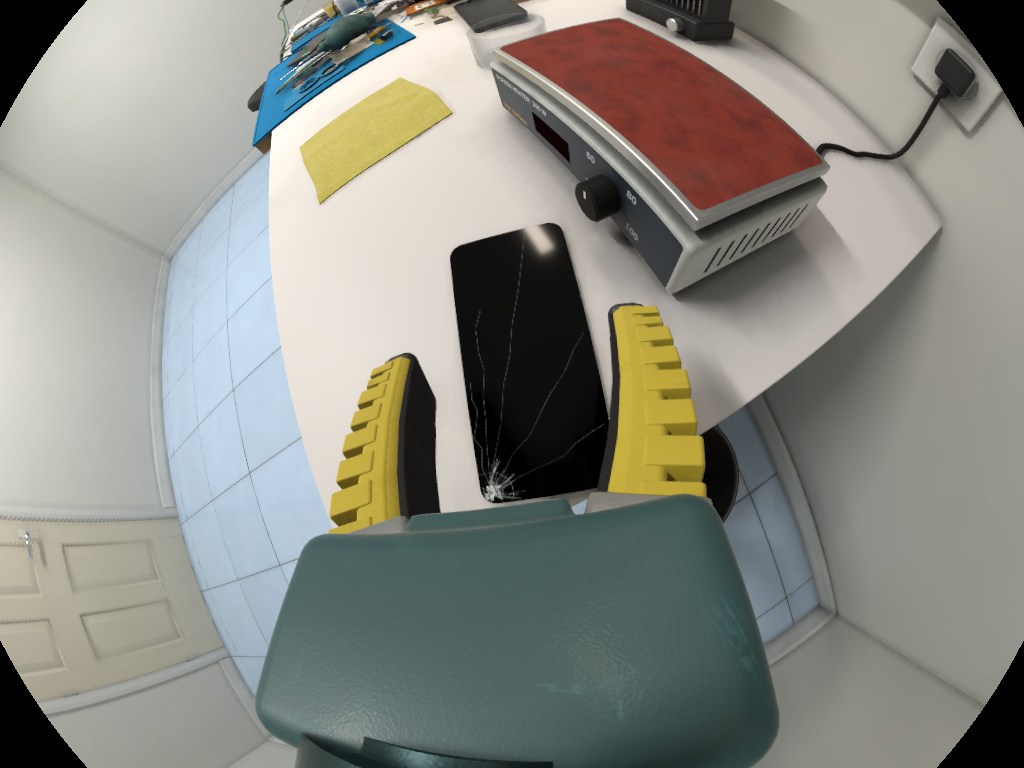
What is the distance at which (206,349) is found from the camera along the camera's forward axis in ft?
4.390

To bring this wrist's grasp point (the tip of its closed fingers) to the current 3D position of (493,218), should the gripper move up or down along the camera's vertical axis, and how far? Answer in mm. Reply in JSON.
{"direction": "up", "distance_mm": 100}

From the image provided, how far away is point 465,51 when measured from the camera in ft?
0.884

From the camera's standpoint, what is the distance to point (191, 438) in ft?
4.155

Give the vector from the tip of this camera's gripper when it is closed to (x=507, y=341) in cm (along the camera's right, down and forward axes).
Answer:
(-0.4, -1.5, 4.9)

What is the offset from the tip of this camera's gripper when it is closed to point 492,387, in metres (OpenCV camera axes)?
(-0.012, 0.011, 0.046)

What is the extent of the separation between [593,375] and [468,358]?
6.9cm

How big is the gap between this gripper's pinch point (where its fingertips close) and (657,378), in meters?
0.067

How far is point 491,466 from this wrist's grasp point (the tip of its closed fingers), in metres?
0.066

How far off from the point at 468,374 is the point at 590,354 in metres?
0.067

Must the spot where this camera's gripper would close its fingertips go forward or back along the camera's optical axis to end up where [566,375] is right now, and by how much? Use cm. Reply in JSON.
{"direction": "forward", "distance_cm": 3.9}

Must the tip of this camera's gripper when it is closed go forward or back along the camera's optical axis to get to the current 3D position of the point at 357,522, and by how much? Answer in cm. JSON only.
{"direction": "back", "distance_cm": 7.0}

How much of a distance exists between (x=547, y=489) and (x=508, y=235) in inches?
5.96

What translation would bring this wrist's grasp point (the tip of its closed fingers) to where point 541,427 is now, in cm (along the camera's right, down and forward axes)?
(1.4, 3.1, 3.7)

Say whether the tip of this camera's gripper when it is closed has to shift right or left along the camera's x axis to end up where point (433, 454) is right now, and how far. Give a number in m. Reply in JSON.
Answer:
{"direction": "left", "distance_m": 0.030}

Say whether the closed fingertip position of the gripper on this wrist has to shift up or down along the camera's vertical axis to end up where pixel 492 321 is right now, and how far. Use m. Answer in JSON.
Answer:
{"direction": "up", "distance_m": 0.027}

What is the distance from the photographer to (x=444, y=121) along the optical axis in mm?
242

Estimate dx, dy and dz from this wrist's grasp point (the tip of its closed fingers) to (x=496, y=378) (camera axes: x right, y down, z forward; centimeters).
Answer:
(-1.0, 0.6, 4.7)

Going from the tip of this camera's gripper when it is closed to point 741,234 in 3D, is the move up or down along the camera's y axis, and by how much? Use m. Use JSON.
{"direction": "up", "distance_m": 0.062}

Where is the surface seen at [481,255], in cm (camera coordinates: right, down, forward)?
(-1.9, -7.9, 20.3)
